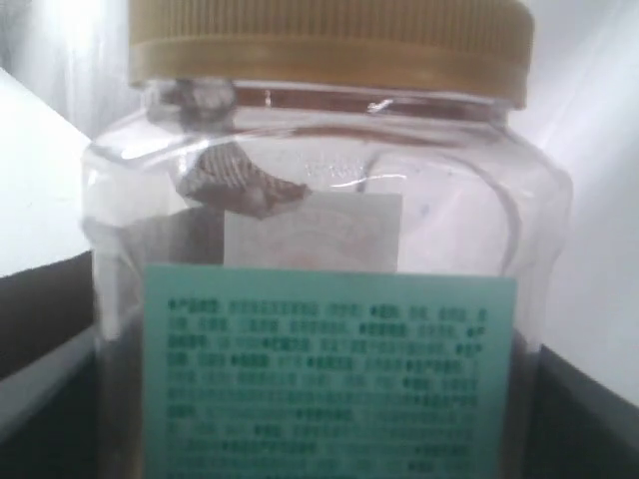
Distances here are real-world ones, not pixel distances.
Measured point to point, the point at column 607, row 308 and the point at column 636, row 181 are 127 mm apart.
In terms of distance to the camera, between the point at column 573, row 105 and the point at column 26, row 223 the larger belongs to the point at column 26, row 223.
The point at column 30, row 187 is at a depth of 643 mm.
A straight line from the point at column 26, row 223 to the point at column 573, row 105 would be 600 mm long.
